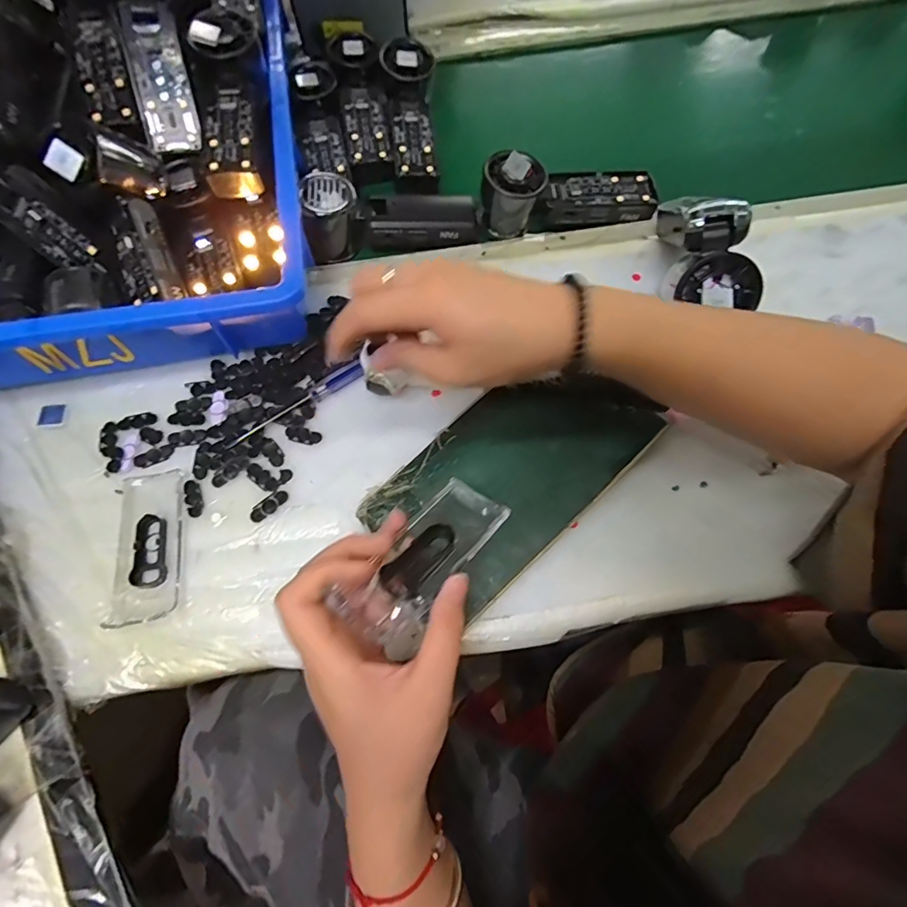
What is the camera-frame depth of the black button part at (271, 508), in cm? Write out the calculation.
Opposite edges: (251, 520), (287, 492)
Real size parallel to the image plane ≈ 3.3 cm
Size in the image = √((287 - 251)² + (520 - 492)²) = 46 px
Focal length ≈ 470 px
Distance from the camera = focal length · real size / size in the image = 470 · 3.3 / 46 = 33.7 cm
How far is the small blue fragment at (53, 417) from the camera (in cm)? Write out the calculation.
Opposite edges: (38, 416), (65, 415)
Real size parallel to the image plane ≈ 2.2 cm
Size in the image = √((65 - 38)² + (416 - 415)²) = 27 px
Distance from the camera = focal length · real size / size in the image = 470 · 2.2 / 27 = 38.3 cm
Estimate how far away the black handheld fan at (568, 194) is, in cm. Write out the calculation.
Opposite edges: (480, 198), (650, 176)
Real size parallel to the image plane ≈ 15.7 cm
Size in the image = √((650 - 480)² + (198 - 176)²) = 171 px
Distance from the camera = focal length · real size / size in the image = 470 · 15.7 / 171 = 43.2 cm
